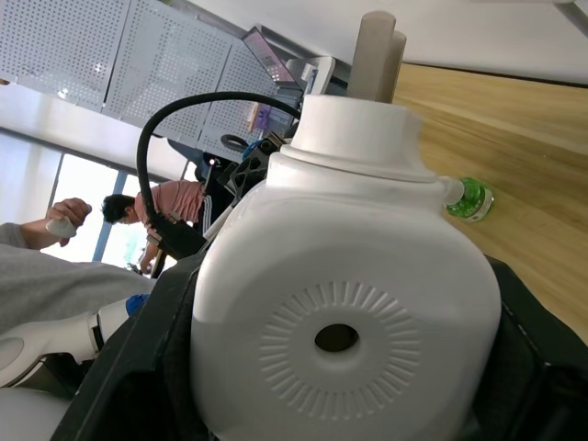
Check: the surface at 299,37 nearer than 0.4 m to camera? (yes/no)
No
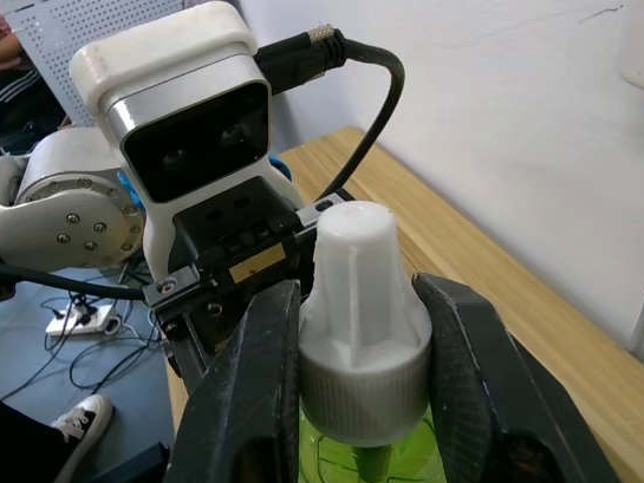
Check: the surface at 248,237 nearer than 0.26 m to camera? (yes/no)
Yes
